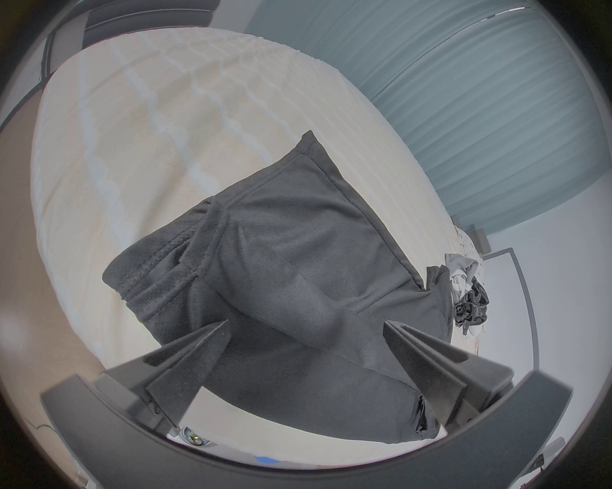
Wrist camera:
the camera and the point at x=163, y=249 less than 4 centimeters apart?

no

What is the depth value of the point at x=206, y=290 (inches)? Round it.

around 4 inches

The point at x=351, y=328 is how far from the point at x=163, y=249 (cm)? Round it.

around 17 centimeters

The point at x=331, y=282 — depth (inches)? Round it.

around 6 inches

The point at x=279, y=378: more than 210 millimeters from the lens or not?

no

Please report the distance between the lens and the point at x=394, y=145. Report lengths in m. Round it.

around 0.64 meters

